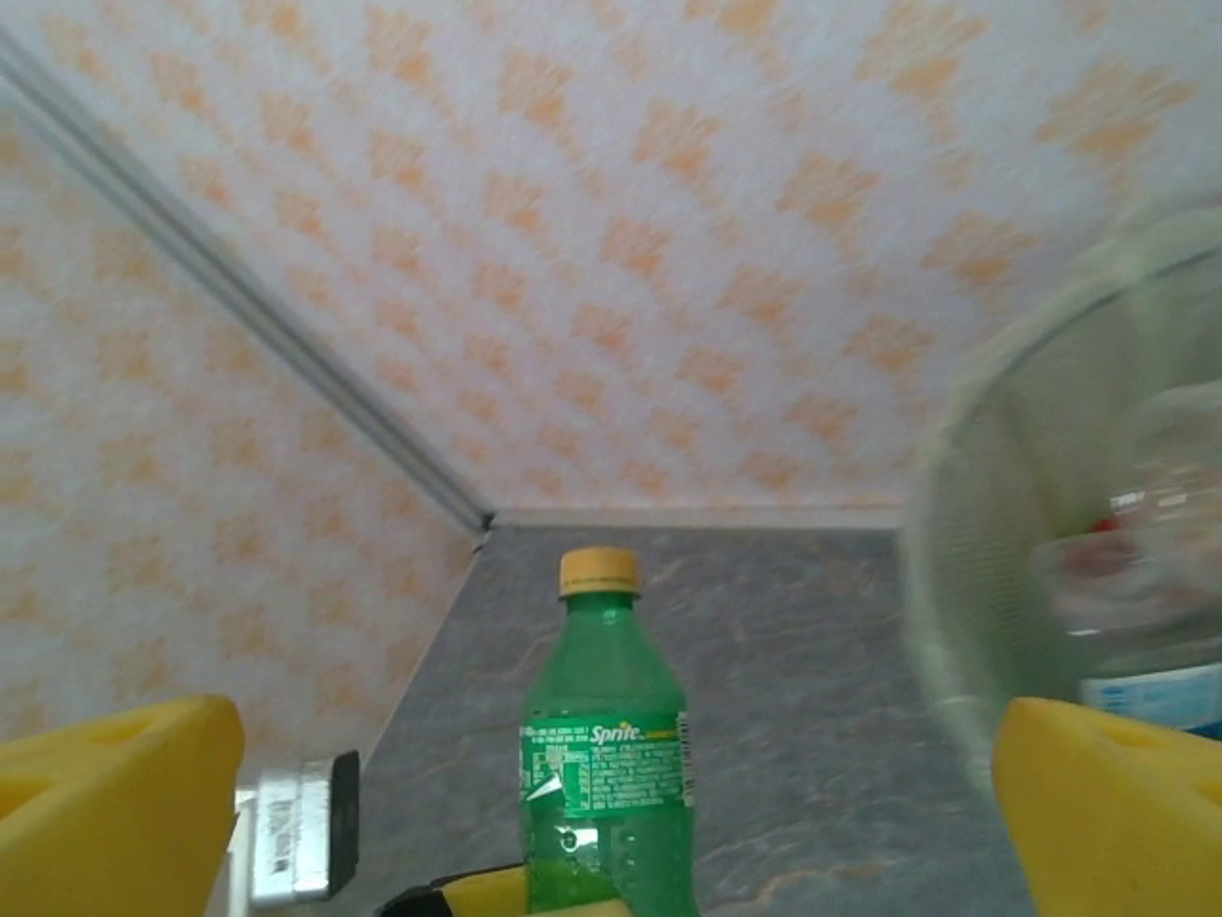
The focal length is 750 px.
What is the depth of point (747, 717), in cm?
56.5
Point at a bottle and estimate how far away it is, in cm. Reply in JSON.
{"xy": [604, 715], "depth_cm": 25.2}
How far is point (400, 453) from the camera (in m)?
0.87
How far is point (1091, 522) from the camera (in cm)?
33.3
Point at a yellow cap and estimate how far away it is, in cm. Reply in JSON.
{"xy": [587, 568], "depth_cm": 29.0}
